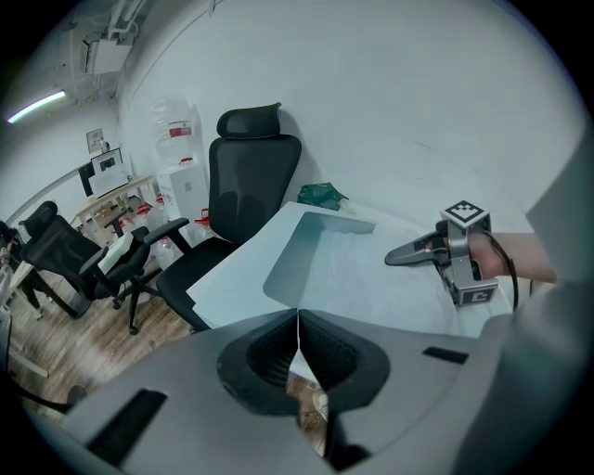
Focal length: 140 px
distance from the surface at (379, 147) to the surface at (175, 212):
1340 millimetres.
the surface at (345, 115) camera distance:
444 millimetres.
the surface at (272, 250) z-depth:
219 millimetres.
est. distance the surface at (272, 250) to the surface at (402, 198):
606 millimetres.
depth of the surface at (402, 198):
516 millimetres.
